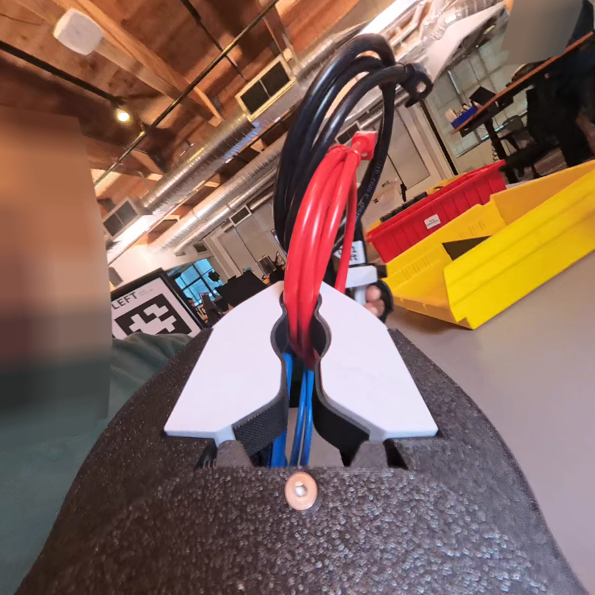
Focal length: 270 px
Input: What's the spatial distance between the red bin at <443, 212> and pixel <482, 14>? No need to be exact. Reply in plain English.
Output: The Euclidean distance from the red bin at <443, 212> to pixel <482, 14> measures 5.55 m.
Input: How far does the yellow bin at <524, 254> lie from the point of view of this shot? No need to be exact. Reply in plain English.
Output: The depth of the yellow bin at <524, 254> is 0.35 m.
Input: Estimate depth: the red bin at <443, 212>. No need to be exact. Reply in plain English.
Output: From the viewpoint of this photo, the red bin at <443, 212> is 0.82 m away.
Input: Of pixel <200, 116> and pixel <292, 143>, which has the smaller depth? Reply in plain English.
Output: Weighing pixel <200, 116> against pixel <292, 143> for camera distance, the nearer is pixel <292, 143>.
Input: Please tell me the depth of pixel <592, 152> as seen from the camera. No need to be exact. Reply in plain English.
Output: The distance from the camera to pixel <592, 152> is 2.77 m.
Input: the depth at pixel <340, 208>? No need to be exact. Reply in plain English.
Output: The range from the camera to pixel <340, 208> is 0.11 m.
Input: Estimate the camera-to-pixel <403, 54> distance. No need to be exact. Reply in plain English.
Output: Relative to the camera, pixel <403, 54> sits at a depth of 4.68 m.
